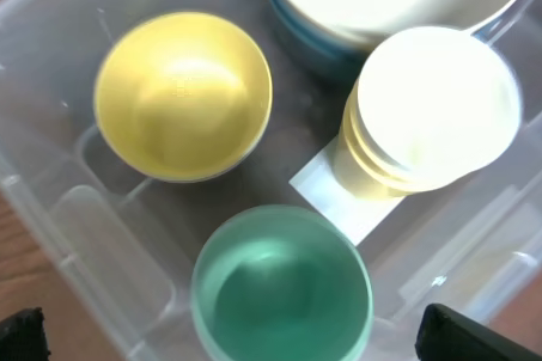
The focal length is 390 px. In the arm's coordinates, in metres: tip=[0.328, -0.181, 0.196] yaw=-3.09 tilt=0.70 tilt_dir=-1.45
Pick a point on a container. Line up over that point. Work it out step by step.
Container: pixel (469, 237)
Spot straight below the gripper: (238, 298)
Offset right in the picture ≈ 0.175 m
Offset up in the picture ≈ 0.046 m
Picture right, in the arm's axes = (cos(yaw), sin(yaw)) = (cos(-3.09), sin(-3.09)) = (-0.999, -0.052)
Picture up, in the arm's axes = (-sin(yaw), cos(yaw)) = (0.052, -0.999)
Move = offset right × picture right + offset up × picture up = 0.175 × (-0.999, -0.052) + 0.046 × (0.052, -0.999) = (-0.172, -0.055) m
Target = tip + move = (0.328, -0.181) + (-0.172, -0.055) = (0.156, -0.236) m
Distance to move = √((-0.172)² + (-0.055)²) = 0.181 m
Lined up before the move (within 0.02 m)? 0.181 ≥ 0.02, so no
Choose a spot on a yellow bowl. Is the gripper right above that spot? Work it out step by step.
Yellow bowl: pixel (182, 89)
Spot straight below the gripper: (238, 298)
Offset right in the picture ≈ -0.044 m
Offset up in the picture ≈ 0.159 m
Picture right, in the arm's axes = (cos(yaw), sin(yaw)) = (cos(-3.09), sin(-3.09)) = (-0.999, -0.052)
Picture up, in the arm's axes = (-sin(yaw), cos(yaw)) = (0.052, -0.999)
Move = offset right × picture right + offset up × picture up = -0.044 × (-0.999, -0.052) + 0.159 × (0.052, -0.999) = (0.052, -0.157) m
Target = tip + move = (0.328, -0.181) + (0.052, -0.157) = (0.380, -0.338) m
Distance to move = √(0.052² + (-0.157)²) = 0.165 m
Lined up (within 0.02 m)? 0.165 ≥ 0.02, so no
